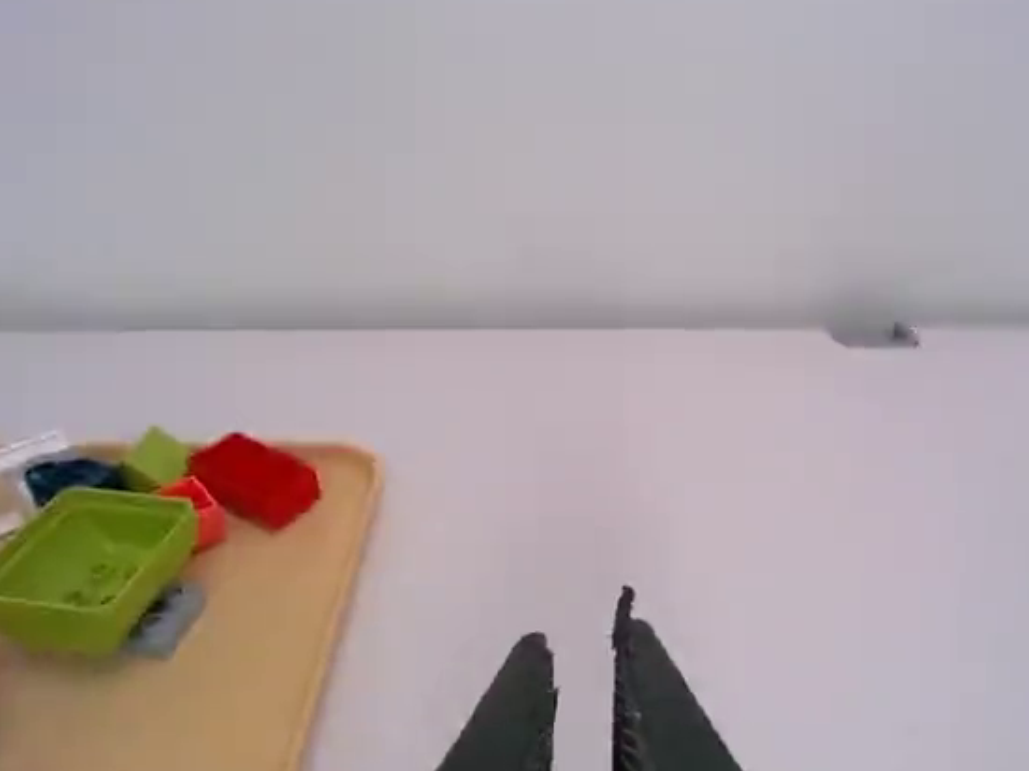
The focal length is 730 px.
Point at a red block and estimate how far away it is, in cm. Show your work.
Position in the image: (259, 481)
Opposite edges: (199, 451), (310, 507)
Apparent size = √((310 − 199)² + (507 − 451)²) = 124 px
Real size ≈ 6.8 cm
Distance = focal length × real size ÷ apparent size = 730 × 6.8 ÷ 124 = 40.0 cm
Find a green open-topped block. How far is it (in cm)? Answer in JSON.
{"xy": [81, 571], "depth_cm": 30.7}
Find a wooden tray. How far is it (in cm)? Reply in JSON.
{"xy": [122, 749], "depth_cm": 27.3}
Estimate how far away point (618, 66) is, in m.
0.498
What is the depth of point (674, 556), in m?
0.367
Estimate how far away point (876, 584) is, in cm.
35.3
